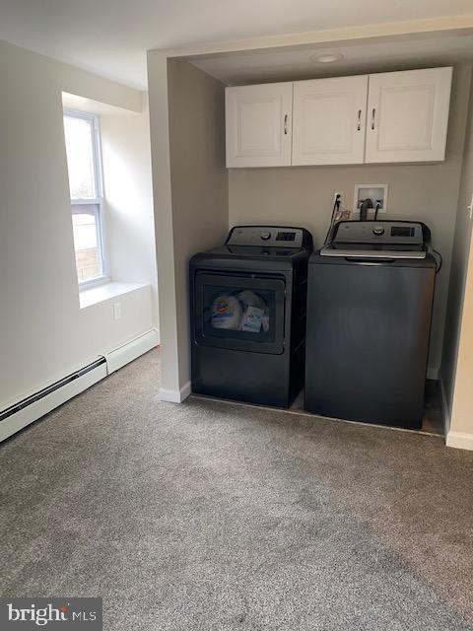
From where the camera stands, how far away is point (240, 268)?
9.37 feet

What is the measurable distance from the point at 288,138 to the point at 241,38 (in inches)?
26.7

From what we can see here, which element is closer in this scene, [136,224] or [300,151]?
[300,151]

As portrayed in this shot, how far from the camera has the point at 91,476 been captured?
2.28 metres

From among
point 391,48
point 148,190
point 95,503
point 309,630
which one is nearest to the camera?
point 309,630

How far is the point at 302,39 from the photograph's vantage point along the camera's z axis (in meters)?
2.36

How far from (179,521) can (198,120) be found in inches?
89.9

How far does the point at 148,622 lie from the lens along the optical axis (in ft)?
4.96

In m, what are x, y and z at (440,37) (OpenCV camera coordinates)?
(0.98, -1.33, 2.32)

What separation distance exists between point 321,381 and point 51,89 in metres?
2.36

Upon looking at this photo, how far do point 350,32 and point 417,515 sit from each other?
2.20 m

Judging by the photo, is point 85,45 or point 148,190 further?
point 148,190

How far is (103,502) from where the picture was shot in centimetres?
209

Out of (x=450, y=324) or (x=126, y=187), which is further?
(x=126, y=187)

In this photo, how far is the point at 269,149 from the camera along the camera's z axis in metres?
3.02

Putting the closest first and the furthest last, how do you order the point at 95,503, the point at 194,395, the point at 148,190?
the point at 95,503 → the point at 194,395 → the point at 148,190

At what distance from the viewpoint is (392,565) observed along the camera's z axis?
1.73m

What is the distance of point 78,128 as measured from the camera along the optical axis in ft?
12.1

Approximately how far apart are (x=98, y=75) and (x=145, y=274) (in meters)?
1.51

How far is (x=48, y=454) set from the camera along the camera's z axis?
8.13ft

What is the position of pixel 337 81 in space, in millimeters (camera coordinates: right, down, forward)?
(584, -1352, 2791)

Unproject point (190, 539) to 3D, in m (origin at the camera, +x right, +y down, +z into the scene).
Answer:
(-0.18, 0.86, 1.86)

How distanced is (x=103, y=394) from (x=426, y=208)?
2448mm
